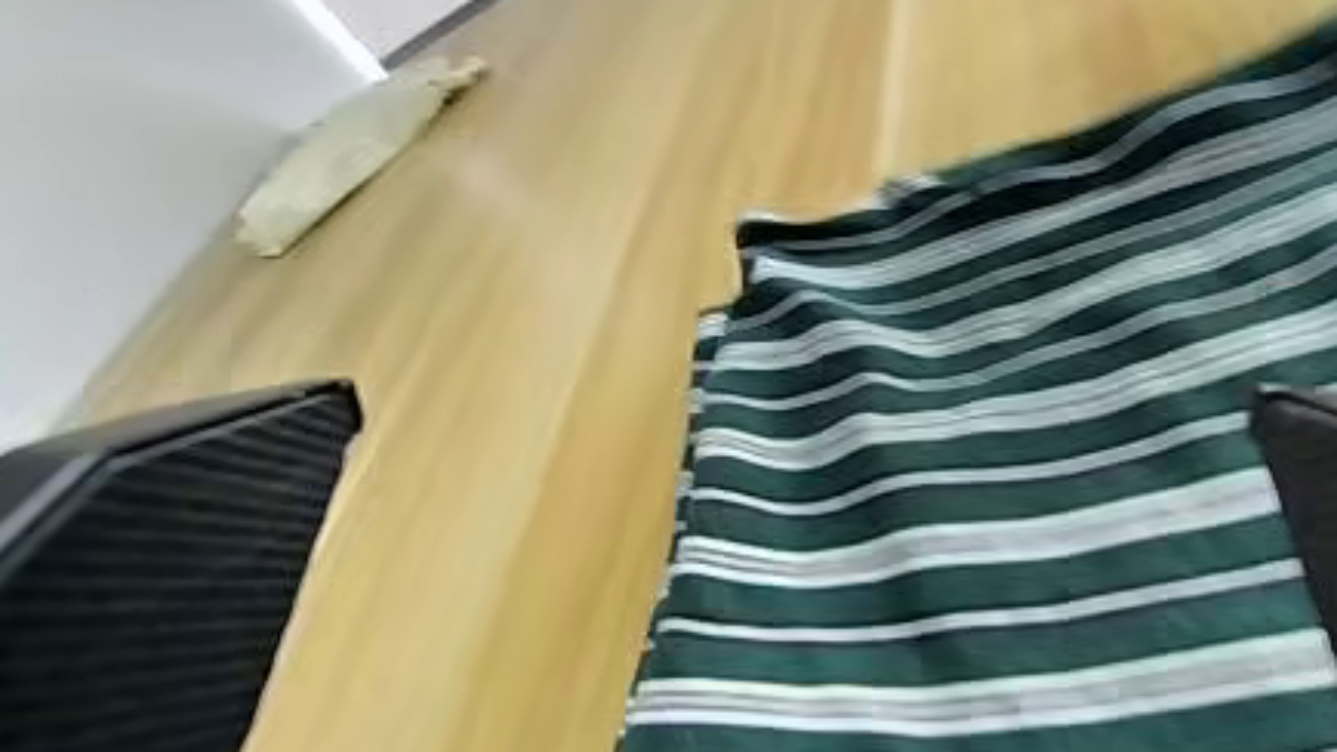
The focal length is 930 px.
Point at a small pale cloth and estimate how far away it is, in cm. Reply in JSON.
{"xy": [386, 115], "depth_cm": 72.8}
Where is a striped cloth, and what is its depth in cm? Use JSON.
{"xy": [990, 685], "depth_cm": 18.8}
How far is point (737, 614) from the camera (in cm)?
22.0
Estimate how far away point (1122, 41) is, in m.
0.308
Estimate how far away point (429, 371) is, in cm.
43.3
